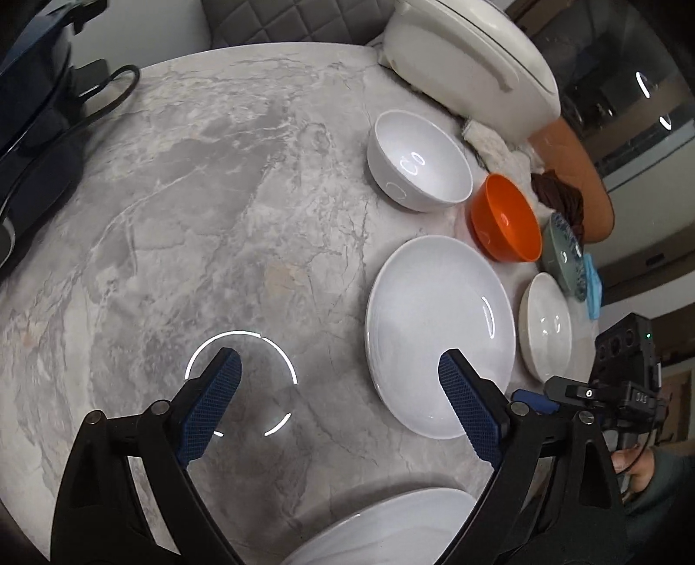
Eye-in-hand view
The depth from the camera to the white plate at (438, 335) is twenty-three centimetres.
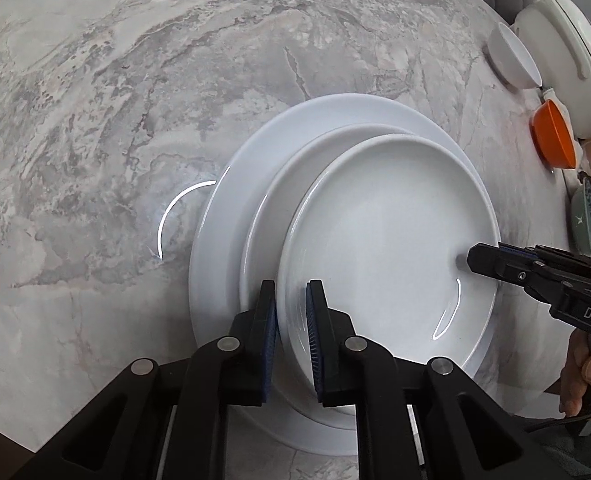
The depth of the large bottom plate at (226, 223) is twelve centimetres.
